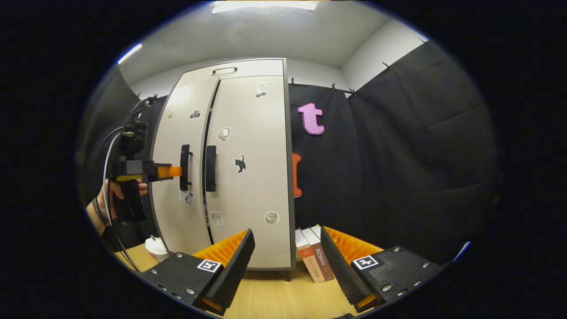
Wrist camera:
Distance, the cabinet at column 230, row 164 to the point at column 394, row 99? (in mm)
The distance is about 1015 millimetres.

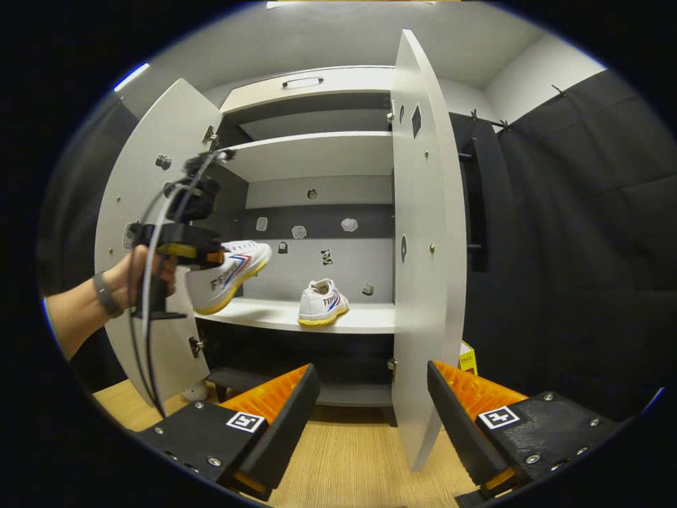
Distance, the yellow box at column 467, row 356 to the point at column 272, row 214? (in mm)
The distance is about 729 millimetres.

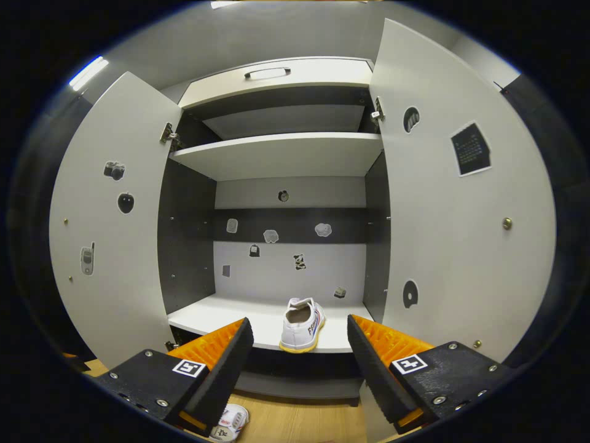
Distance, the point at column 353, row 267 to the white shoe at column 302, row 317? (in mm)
The distance is about 290 millimetres.

